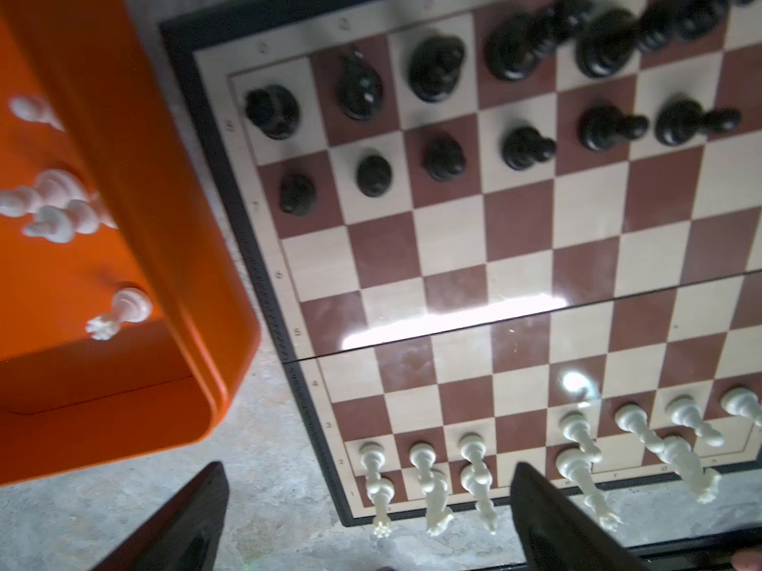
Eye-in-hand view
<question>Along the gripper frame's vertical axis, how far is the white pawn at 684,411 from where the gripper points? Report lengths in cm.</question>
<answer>Down: 5.1 cm</answer>
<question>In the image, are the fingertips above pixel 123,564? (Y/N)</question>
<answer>Y</answer>
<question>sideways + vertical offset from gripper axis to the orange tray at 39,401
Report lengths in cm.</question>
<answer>Left: 20.2 cm; down: 5.7 cm</answer>
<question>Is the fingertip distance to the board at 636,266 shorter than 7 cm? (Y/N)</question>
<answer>N</answer>
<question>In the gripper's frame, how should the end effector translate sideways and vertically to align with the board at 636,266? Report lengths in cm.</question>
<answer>Right: 13.1 cm; up: 2.9 cm</answer>
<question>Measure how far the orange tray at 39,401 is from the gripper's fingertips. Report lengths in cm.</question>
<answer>Around 22.8 cm</answer>
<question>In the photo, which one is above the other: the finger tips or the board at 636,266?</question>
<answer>The board at 636,266</answer>
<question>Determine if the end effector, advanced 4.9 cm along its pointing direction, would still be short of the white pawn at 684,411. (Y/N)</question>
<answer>Y</answer>
